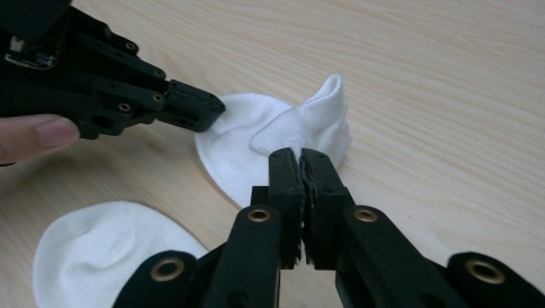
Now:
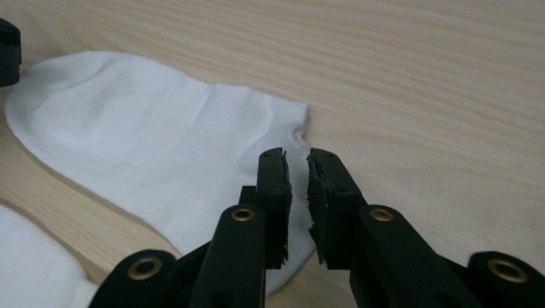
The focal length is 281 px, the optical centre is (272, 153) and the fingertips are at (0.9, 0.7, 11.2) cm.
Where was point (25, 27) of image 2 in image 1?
[166, 68]
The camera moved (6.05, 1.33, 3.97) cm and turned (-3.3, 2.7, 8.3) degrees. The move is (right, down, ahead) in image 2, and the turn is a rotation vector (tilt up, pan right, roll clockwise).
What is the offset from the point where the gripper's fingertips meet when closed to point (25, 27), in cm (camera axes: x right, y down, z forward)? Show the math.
In image 1: (166, 68)
Lens distortion: small
Corrected for the turn = (166, 68) rotated by (3.3, -2.7, -8.3) degrees = (136, 66)
Disparity in x = 136 - 25 = 111 px
Pixels from centre = 136 - 272 = -136 px
Depth = (focal length * move right - pixels from centre * move ahead) / disparity = (281 * 6.05 - (-136) * 3.97) / 111 = (1700.05 - (-539.92)) / 111 = 2239.97 / 111 = 20.2 cm
Right of the camera ~ -17.9 cm
Down from the camera ~ -9.2 cm
From the fingertips = (right, down, depth) - fingertips = (-17.9, -9.2, 20.2) - (0.9, 0.7, 11.2) = (-18.8, -9.9, 9.0) cm
Between the fingers? no
